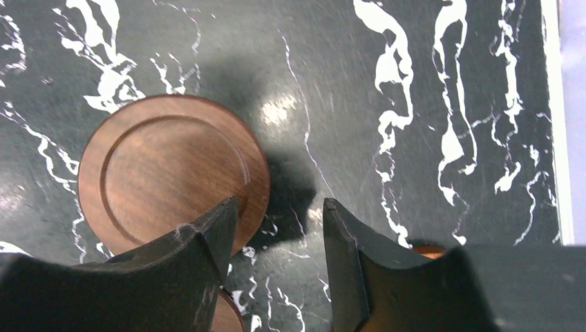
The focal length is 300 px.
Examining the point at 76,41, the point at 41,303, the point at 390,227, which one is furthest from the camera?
the point at 390,227

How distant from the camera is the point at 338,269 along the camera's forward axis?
0.322 ft

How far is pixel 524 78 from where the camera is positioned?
0.18 metres

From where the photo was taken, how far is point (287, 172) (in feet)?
0.53

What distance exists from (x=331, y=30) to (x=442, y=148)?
0.10m

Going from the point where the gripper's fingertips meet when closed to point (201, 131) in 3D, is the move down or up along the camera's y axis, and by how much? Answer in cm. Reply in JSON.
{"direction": "up", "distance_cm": 3.5}

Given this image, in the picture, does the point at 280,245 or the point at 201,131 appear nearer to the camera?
the point at 201,131

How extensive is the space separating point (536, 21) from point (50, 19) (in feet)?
0.84

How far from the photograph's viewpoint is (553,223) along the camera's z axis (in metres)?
0.20

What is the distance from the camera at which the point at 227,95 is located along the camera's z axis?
0.490ft

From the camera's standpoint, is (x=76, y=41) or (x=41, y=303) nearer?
(x=41, y=303)

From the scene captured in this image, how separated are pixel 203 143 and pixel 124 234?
60 millimetres

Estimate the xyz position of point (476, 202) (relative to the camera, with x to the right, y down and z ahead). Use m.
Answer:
(0.117, 0.021, 0.190)

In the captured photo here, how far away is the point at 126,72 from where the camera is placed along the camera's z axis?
0.456ft

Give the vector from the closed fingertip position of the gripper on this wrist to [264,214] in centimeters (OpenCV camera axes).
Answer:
(-0.7, 0.6, 0.5)

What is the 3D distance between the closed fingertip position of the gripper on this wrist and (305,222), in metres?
0.03

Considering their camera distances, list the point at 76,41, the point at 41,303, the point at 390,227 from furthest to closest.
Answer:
the point at 390,227
the point at 76,41
the point at 41,303

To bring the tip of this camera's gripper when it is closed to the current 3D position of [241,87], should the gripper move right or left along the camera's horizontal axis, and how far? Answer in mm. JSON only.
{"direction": "left", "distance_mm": 18}

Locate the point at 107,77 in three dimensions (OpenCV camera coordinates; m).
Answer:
(-0.086, -0.042, 0.138)

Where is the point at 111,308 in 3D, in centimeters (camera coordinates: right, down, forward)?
(-3.1, 2.4, 5.1)

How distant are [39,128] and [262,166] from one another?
0.340ft

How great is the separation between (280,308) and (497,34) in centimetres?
20.4

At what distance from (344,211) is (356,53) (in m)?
0.09

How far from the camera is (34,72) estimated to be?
0.13 m

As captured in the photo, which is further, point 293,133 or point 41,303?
point 293,133

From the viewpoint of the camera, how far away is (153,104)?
0.442ft

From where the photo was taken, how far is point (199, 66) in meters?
0.14
